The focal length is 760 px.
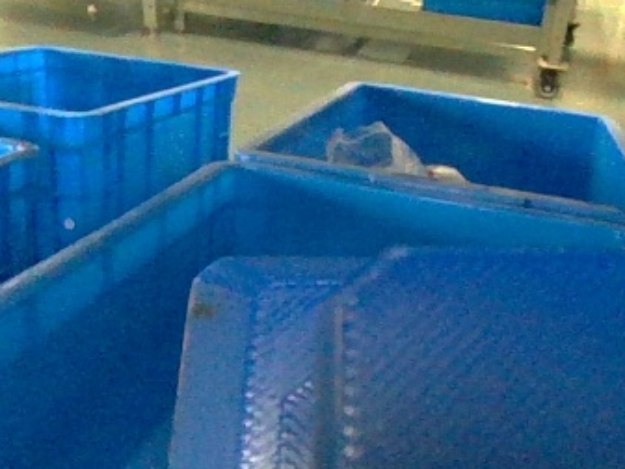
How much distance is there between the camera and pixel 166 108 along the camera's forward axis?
2.851ft

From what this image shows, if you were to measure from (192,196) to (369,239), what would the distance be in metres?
0.144

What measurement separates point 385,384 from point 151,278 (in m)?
0.418

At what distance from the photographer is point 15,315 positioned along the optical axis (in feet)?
1.127

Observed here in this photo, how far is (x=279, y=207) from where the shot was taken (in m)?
0.601

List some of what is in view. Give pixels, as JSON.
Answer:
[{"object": "wheeled steel rack", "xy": [359, 6]}]

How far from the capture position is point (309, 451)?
0.245 ft

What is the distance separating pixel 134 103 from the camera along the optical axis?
2.581 feet

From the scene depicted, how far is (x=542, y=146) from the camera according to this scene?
97.6 centimetres

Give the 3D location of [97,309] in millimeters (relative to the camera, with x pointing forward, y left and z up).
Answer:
(416, 117, -42)

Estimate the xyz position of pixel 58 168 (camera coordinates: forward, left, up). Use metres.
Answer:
(0.719, 0.234, 0.060)

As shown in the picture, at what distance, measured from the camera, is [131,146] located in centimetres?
80.0

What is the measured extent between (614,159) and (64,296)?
625 mm

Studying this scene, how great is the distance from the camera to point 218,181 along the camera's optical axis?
575 millimetres
